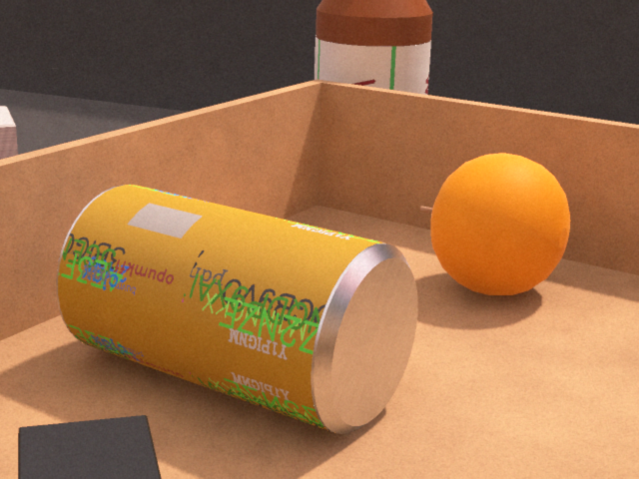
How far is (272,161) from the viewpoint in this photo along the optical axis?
55.5cm

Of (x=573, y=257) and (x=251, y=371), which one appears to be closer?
(x=251, y=371)

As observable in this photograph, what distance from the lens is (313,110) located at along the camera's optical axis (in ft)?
1.900

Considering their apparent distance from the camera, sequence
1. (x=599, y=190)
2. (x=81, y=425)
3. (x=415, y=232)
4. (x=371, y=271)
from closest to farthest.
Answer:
(x=81, y=425), (x=371, y=271), (x=599, y=190), (x=415, y=232)

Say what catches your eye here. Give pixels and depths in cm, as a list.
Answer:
- can [242, 303]: 33.6 cm

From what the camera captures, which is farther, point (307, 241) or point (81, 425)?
point (307, 241)

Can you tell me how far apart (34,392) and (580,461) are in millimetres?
193

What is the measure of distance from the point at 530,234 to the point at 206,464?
184 mm

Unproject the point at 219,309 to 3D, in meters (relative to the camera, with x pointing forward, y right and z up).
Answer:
(0.340, -0.033, -0.023)

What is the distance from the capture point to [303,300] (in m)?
0.326

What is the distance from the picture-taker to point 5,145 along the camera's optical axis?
0.571 metres

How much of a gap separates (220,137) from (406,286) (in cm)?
18.6

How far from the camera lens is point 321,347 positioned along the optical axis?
0.321 meters

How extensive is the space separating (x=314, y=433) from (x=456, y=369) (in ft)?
0.252

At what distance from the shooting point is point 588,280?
0.501 metres

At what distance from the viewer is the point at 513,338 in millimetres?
434

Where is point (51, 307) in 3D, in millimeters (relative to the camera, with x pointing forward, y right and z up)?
(436, -114, -29)

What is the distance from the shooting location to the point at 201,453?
1.111 feet
